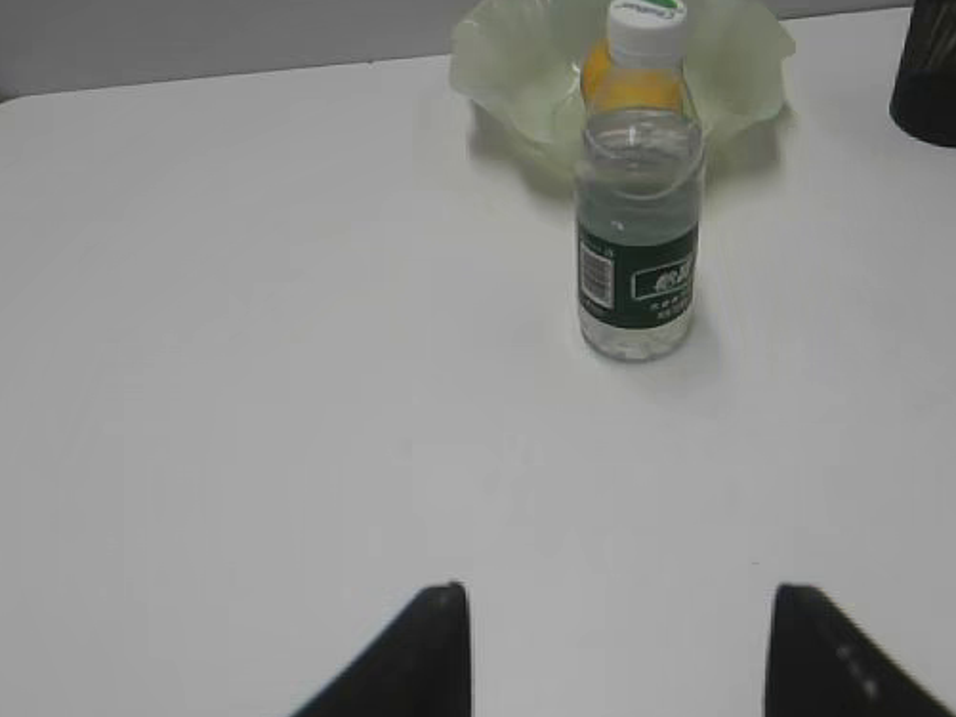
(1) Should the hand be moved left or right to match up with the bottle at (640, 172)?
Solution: right
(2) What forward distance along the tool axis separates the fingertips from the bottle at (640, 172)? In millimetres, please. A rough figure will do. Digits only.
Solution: 303
